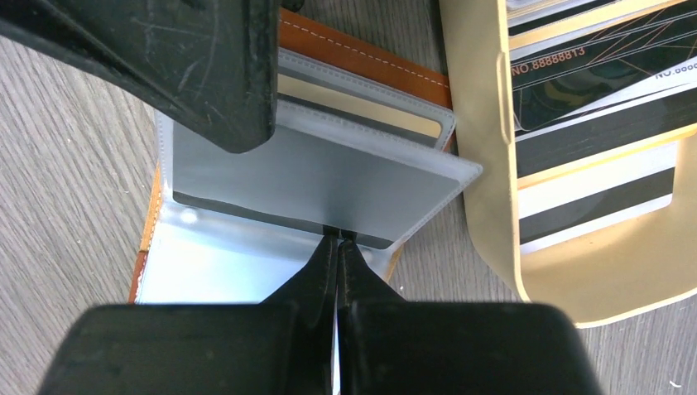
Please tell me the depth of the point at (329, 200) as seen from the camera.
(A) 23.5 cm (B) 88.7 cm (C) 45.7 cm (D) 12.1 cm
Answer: (D)
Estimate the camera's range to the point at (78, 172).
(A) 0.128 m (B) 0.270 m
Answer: (A)
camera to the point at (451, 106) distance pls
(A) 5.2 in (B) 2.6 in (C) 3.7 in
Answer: (A)
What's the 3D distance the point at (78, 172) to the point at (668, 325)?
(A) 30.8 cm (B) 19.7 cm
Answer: (A)
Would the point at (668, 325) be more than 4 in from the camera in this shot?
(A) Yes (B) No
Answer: (A)
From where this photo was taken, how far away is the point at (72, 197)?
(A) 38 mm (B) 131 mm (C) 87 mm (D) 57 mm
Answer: (B)
